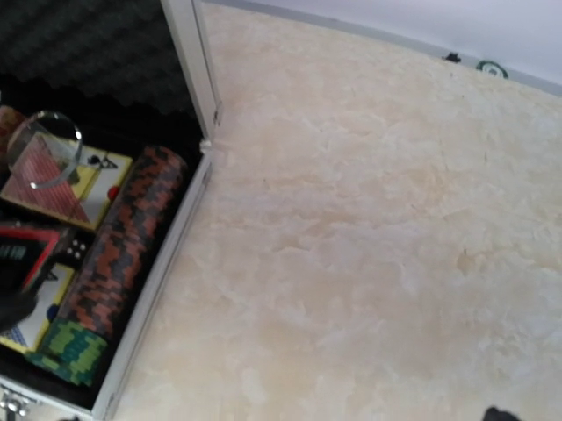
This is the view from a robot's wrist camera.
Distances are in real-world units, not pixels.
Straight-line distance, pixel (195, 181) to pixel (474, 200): 0.234 metres.
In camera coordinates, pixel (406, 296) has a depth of 0.321 metres.
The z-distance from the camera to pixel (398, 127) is 0.401 metres.
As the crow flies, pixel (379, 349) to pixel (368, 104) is 0.227 metres.
